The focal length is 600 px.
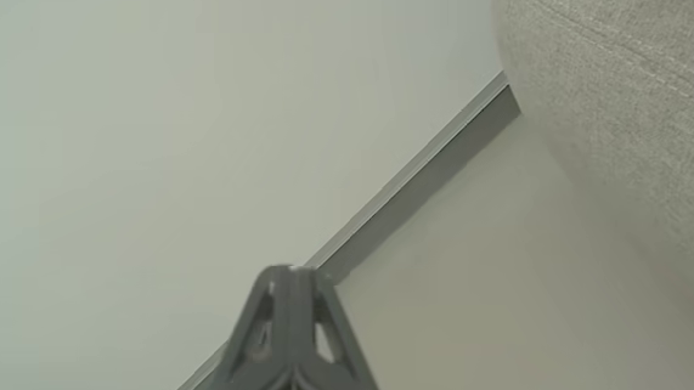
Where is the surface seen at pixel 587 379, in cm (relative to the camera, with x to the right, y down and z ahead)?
(20.4, 15.8, 52.5)

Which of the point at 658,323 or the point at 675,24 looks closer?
the point at 675,24

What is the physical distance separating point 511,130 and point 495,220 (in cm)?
12.1

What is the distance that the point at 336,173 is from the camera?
27.59 inches

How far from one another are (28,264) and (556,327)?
56.8 centimetres

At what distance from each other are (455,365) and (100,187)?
0.422 m

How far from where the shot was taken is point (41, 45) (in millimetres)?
538

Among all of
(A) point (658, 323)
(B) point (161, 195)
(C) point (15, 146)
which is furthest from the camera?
(B) point (161, 195)

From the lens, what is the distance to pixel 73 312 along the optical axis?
0.700 meters

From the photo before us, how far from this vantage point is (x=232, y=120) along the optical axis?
2.072 ft

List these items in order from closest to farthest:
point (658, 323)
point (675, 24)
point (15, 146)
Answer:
point (675, 24), point (658, 323), point (15, 146)

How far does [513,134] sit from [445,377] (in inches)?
11.77

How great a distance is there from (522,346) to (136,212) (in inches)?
16.90

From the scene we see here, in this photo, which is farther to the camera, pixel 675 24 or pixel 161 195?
pixel 161 195

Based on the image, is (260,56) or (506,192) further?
(506,192)

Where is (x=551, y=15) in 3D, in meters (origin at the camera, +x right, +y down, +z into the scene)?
(0.097, -0.086, 0.305)

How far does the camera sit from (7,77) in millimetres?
542

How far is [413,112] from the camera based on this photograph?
0.688 meters

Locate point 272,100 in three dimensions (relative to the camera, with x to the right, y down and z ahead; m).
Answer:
(-0.079, -0.099, 0.632)

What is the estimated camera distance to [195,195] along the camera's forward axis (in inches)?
26.12

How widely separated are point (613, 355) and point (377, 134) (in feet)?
1.063

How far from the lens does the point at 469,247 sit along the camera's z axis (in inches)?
27.25

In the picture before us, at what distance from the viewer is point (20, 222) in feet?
2.032
